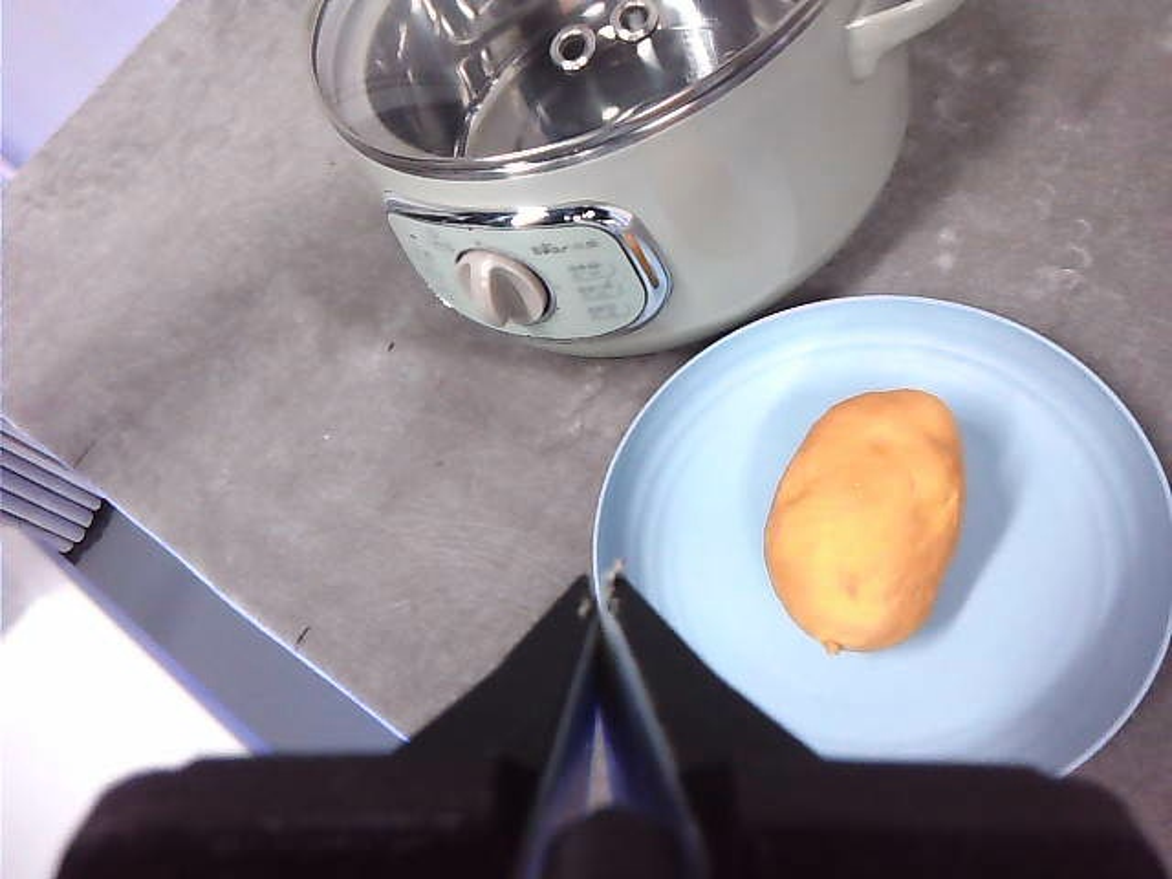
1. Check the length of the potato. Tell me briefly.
Estimated 9.2 cm.
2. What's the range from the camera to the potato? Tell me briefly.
The camera is 26.6 cm from the potato.
